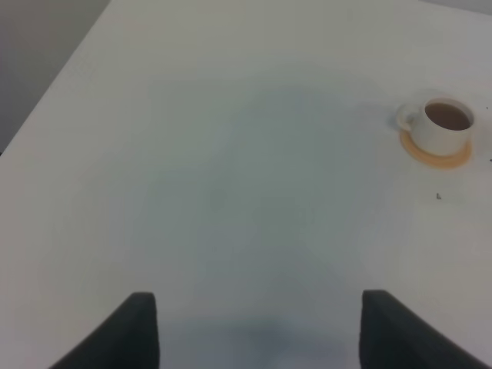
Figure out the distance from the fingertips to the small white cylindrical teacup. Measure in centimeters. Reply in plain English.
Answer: The gap is 41.4 cm.
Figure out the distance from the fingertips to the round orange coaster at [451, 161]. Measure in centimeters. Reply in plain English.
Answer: The gap is 41.2 cm.
